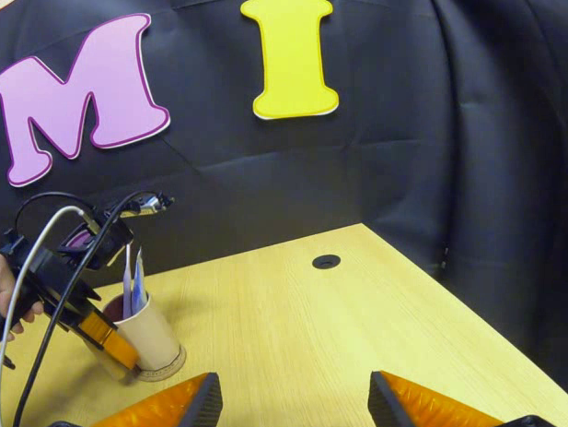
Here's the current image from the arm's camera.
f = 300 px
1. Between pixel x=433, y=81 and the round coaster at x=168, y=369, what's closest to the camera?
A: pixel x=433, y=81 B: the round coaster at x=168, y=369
B: the round coaster at x=168, y=369
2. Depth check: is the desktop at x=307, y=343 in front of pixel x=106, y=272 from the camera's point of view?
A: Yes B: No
A: Yes
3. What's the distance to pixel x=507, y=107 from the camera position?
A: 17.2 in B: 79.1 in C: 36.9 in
A: 17.2 in
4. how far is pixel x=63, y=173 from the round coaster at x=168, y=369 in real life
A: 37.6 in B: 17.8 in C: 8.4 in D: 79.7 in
B: 17.8 in
